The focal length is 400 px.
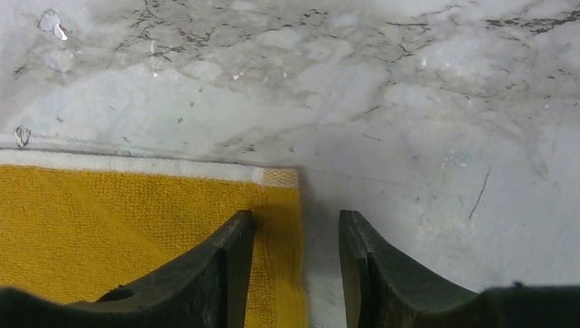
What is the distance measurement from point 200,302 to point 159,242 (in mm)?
92

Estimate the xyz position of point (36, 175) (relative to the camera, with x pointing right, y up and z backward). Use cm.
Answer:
(-10.1, -0.5, -16.4)

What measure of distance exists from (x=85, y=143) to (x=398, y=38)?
0.406 feet

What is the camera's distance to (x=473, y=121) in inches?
5.33

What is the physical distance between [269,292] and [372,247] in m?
0.075

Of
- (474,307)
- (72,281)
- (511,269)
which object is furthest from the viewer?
(72,281)

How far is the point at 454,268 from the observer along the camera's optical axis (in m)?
0.149

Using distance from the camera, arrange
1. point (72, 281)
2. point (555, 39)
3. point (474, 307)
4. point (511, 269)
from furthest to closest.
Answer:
point (72, 281)
point (511, 269)
point (555, 39)
point (474, 307)

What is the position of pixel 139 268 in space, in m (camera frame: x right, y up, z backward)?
(-0.063, -0.044, -0.168)

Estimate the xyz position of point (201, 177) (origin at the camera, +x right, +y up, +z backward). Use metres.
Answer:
(-0.034, -0.005, -0.154)

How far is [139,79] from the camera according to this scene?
5.84 inches

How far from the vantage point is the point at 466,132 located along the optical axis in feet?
0.448

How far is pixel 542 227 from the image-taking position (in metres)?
0.141

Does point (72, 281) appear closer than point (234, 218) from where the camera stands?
No

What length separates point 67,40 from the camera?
14.9 cm

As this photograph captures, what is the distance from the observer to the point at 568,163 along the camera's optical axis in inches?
5.28

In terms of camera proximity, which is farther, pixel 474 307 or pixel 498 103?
pixel 498 103

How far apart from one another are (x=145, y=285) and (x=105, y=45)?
0.335ft

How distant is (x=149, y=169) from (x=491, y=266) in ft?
0.452

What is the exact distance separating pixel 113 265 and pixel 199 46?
98 mm

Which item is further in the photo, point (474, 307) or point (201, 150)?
point (201, 150)

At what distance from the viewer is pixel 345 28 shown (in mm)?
134

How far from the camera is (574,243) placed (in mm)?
140
